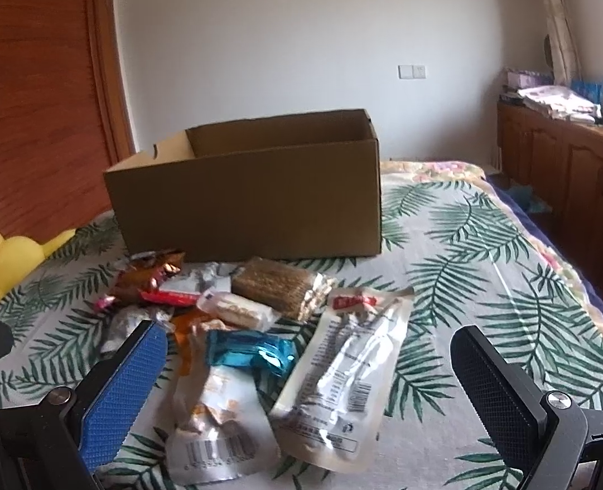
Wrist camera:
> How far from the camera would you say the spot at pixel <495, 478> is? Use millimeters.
132 millimeters.
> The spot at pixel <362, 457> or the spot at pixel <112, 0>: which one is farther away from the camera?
The spot at pixel <112, 0>.
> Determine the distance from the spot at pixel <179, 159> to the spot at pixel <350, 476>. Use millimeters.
492 millimeters.
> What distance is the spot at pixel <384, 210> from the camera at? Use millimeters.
446 millimeters.
